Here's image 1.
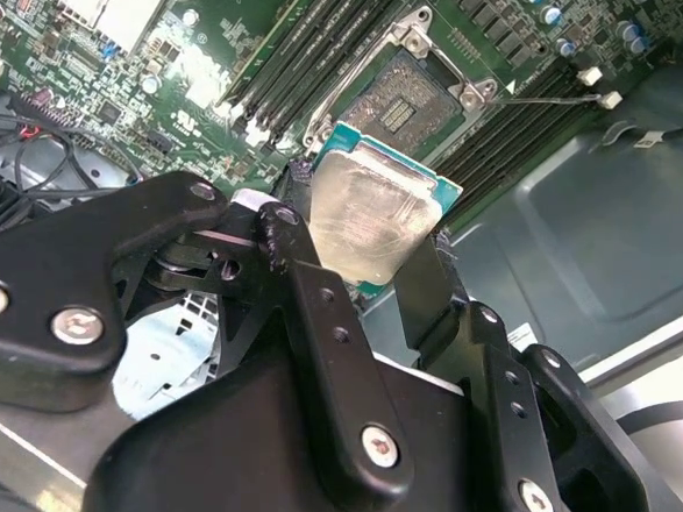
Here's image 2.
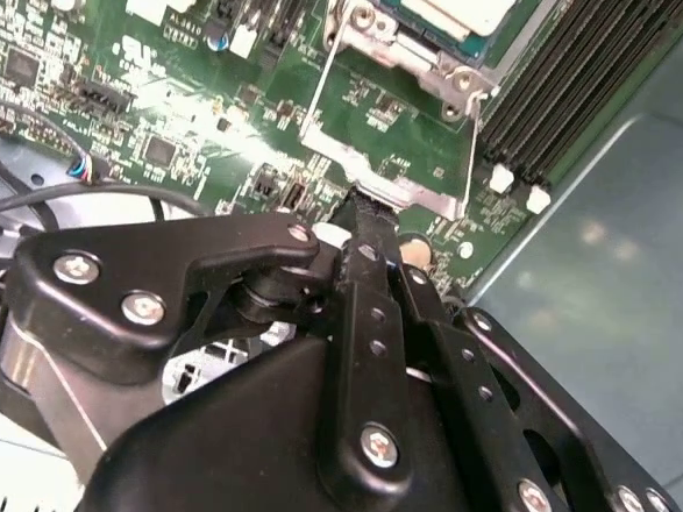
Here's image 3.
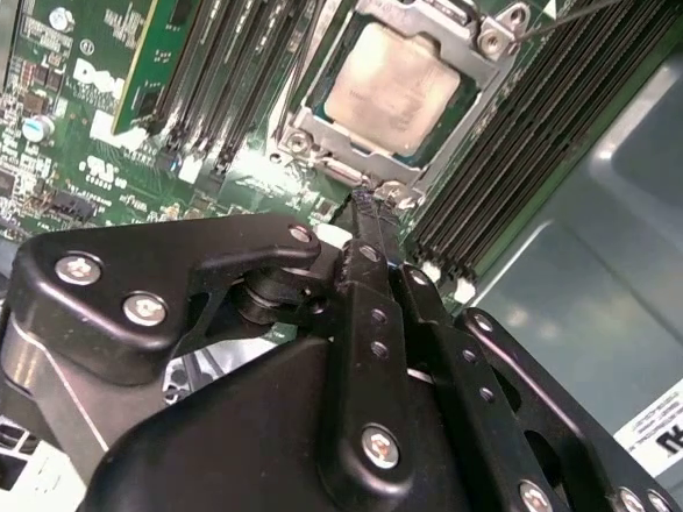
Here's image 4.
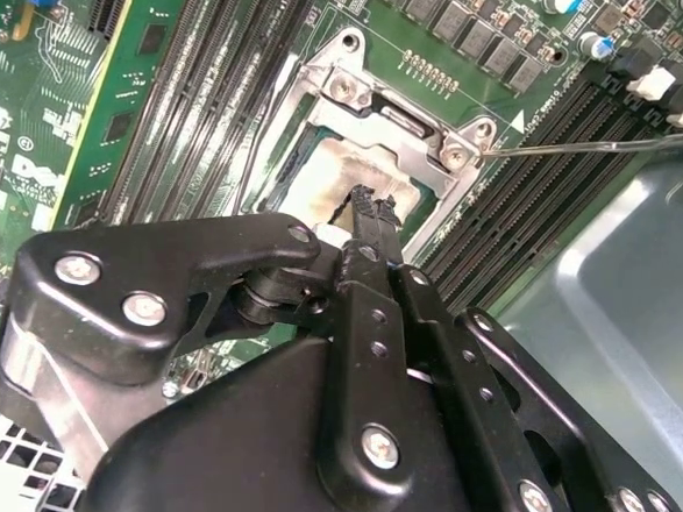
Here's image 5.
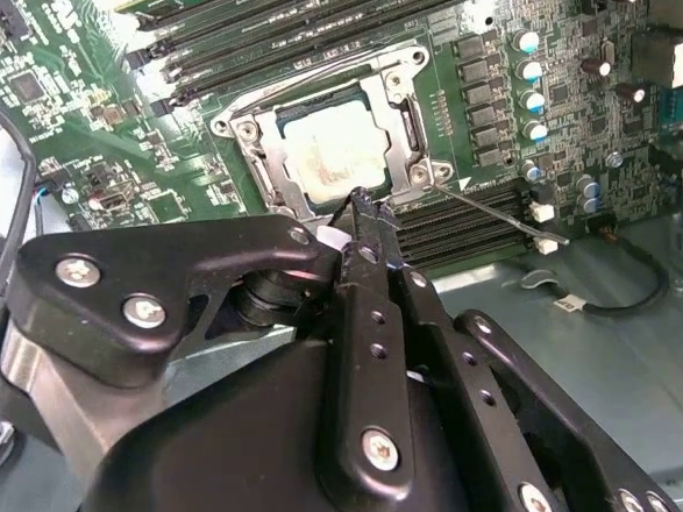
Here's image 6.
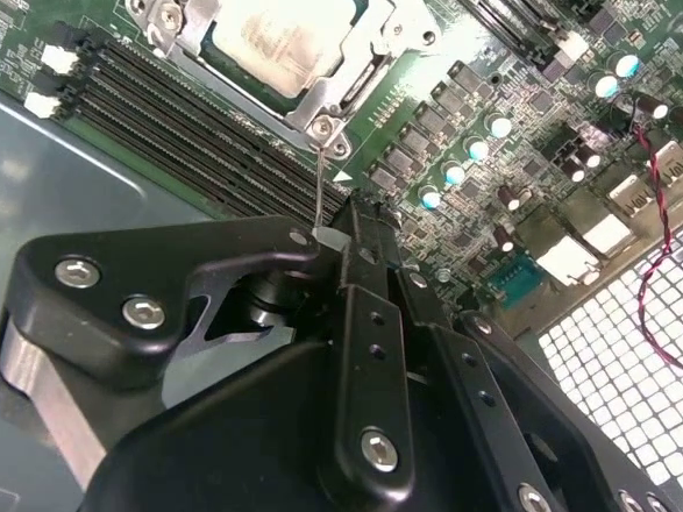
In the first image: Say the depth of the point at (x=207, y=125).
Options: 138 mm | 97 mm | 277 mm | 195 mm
277 mm
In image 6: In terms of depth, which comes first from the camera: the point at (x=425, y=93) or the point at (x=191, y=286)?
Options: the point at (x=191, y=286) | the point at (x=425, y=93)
the point at (x=191, y=286)
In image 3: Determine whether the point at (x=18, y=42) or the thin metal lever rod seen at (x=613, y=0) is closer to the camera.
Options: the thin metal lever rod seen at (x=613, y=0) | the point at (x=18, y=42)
the thin metal lever rod seen at (x=613, y=0)
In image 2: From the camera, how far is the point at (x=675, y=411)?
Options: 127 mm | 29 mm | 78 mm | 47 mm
127 mm
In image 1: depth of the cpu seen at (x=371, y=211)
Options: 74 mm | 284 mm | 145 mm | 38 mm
145 mm
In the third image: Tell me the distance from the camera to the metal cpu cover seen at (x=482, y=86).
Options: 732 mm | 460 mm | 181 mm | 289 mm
181 mm
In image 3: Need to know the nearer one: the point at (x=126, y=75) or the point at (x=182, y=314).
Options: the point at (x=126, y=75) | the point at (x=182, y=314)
the point at (x=182, y=314)
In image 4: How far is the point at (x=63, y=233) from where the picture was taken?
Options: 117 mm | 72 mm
72 mm
